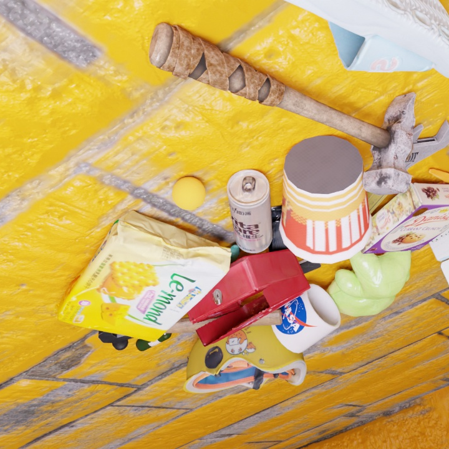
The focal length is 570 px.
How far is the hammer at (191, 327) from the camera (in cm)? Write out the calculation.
Opposite edges: (103, 342), (280, 312)
Actual size parallel to the image plane ≈ 30.5 cm
Size in pixels = √((280 − 103)² + (342 − 312)²) = 180 px
Distance = focal length × actual size ÷ size in pixels = 570 × 30.5 ÷ 180 = 96.6 cm
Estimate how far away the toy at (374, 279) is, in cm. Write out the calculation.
Opposite edges: (330, 284), (405, 283)
Actual size parallel to the image plane ≈ 13.9 cm
Size in pixels = √((405 − 330)² + (284 − 283)²) = 75 px
Distance = focal length × actual size ÷ size in pixels = 570 × 13.9 ÷ 75 = 105.6 cm
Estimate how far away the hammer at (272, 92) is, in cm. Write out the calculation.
Opposite edges: (149, 60), (412, 136)
Actual size parallel to the image plane ≈ 27.6 cm
Size in pixels = √((412 − 149)² + (136 − 60)²) = 274 px
Distance = focal length × actual size ÷ size in pixels = 570 × 27.6 ÷ 274 = 57.4 cm
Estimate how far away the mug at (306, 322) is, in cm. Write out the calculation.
Opposite edges: (279, 341), (333, 299)
Actual size parallel to the image plane ≈ 12.3 cm
Size in pixels = √((333 − 279)² + (341 − 299)²) = 68 px
Distance = focal length × actual size ÷ size in pixels = 570 × 12.3 ÷ 68 = 103.1 cm
